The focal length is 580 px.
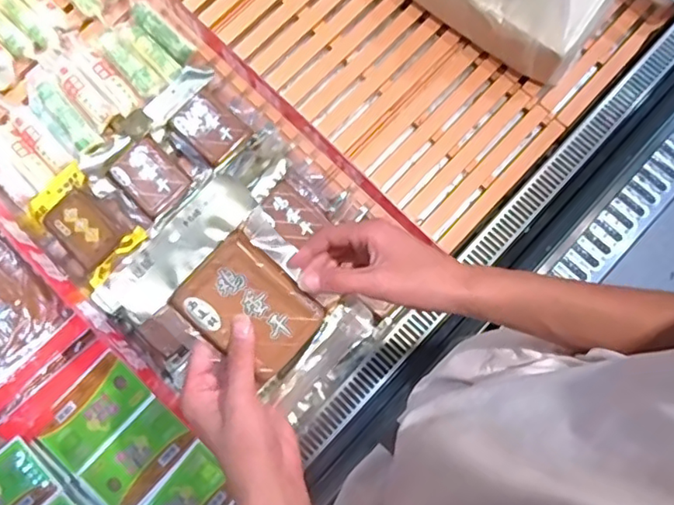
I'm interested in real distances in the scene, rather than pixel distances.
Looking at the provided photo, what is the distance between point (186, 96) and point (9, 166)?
0.274m

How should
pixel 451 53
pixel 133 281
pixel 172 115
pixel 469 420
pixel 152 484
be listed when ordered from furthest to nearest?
pixel 451 53 → pixel 172 115 → pixel 152 484 → pixel 133 281 → pixel 469 420

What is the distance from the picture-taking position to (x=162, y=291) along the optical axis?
44.7cm

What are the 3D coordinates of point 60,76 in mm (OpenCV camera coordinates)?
(-401, -255, 845)

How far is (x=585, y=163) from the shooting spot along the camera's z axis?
3.070ft

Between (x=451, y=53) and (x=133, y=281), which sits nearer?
(x=133, y=281)

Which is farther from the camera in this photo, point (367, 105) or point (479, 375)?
point (367, 105)

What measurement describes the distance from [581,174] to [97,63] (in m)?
0.760

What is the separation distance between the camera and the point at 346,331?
48.9 centimetres

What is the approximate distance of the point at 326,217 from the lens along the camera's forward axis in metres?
0.855

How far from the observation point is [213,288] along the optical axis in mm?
445

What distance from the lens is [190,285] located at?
0.442m

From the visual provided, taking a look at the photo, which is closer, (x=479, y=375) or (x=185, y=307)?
(x=185, y=307)

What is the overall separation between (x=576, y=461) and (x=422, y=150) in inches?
27.80

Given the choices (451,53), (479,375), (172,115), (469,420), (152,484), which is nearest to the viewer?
(469,420)

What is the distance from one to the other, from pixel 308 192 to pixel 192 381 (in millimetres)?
460

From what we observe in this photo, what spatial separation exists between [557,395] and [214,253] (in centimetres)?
25.8

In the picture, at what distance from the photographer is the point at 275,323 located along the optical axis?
1.505 feet

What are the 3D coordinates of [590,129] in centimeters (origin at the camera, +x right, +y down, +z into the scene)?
(41.1, -19.9, 94.6)

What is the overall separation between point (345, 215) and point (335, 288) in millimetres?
425

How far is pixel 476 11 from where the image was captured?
0.874 m

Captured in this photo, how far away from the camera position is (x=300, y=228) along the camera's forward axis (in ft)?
2.745

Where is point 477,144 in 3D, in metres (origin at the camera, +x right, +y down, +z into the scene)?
(0.225, -0.173, 0.936)
